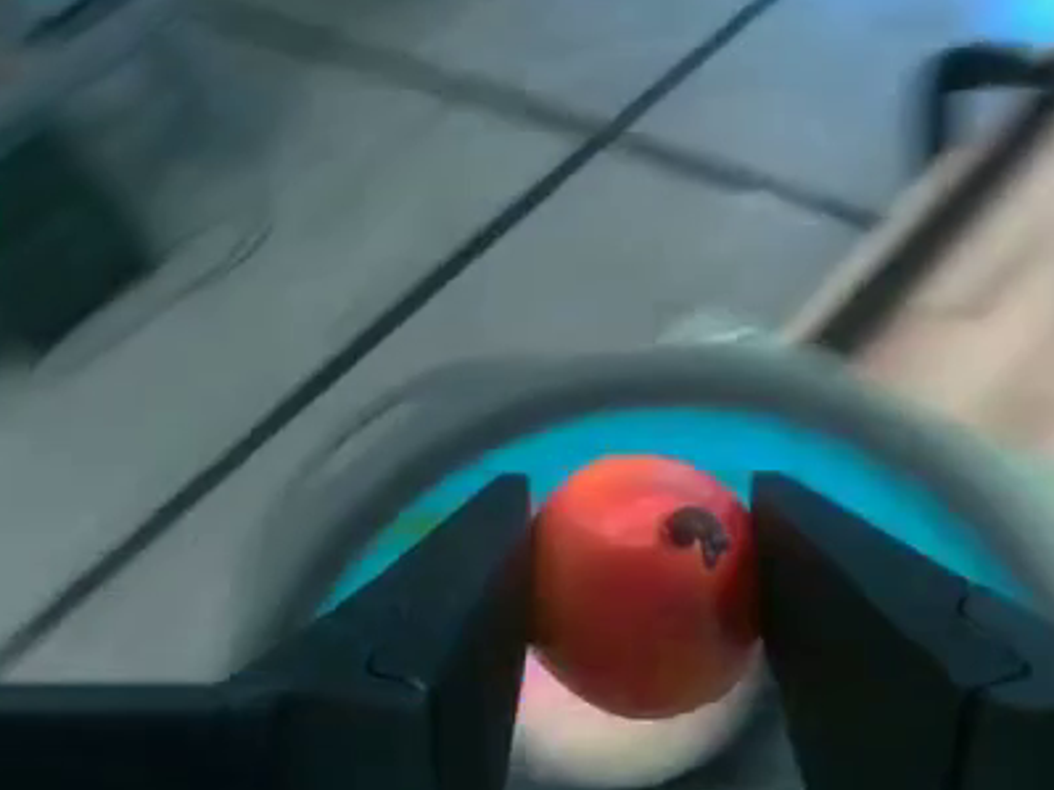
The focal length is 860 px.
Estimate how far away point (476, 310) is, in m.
2.00
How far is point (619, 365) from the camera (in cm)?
24.1
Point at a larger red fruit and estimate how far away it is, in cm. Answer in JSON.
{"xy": [640, 529], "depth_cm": 9.1}
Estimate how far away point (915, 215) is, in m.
0.54
